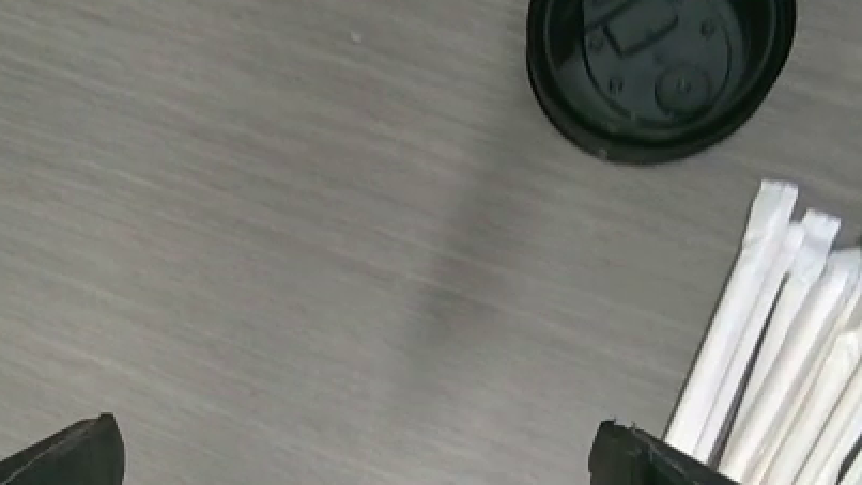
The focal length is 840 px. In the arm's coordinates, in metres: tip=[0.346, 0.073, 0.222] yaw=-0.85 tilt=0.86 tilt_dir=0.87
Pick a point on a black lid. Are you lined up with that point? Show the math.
Black lid: pixel (662, 13)
Going straight down, the gripper lands at: (446, 371)
Offset right in the image ≈ 0.080 m
Offset up in the image ≈ 0.137 m
Image right, in the arm's axes = (cos(yaw), sin(yaw)) = (cos(-0.85), sin(-0.85)) = (0.660, -0.751)
Image up, in the arm's axes = (-sin(yaw), cos(yaw)) = (0.751, 0.660)
Move = offset right * image right + offset up * image up = 0.080 * (0.660, -0.751) + 0.137 * (0.751, 0.660) = (0.156, 0.030) m
New position = tip + move = (0.346, 0.073) + (0.156, 0.030) = (0.502, 0.103) m
Length of the move = sqrt(0.156^2 + 0.030^2) = 0.159 m
Lined up (within 0.02 m)? 0.159 >= 0.02, so no
